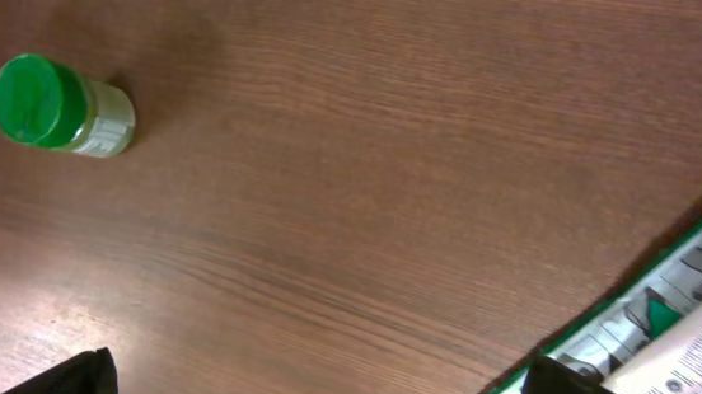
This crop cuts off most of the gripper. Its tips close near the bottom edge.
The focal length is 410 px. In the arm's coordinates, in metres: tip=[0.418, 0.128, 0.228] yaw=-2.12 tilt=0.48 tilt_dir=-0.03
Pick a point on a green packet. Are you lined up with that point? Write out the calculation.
Green packet: at (605, 337)
Where the gripper would land: (385, 267)
Gap right in the image ≈ 0.149 m
Gap up in the image ≈ -0.041 m
Image right, in the arm's axes = (cos(yaw), sin(yaw)) = (cos(-2.12), sin(-2.12)) = (-0.522, -0.853)
Image up, in the arm's axes = (-sin(yaw), cos(yaw)) = (0.853, -0.522)
Move = gap right * image right + gap up * image up = 0.149 * (-0.522, -0.853) + (-0.041) * (0.853, -0.522) = (-0.113, -0.106) m
New position = tip + move = (0.418, 0.128) + (-0.113, -0.106) = (0.305, 0.022) m
Length of the move = sqrt((-0.113)^2 + (-0.106)^2) = 0.155 m
Lined up (within 0.02 m)? 0.155 >= 0.02, so no
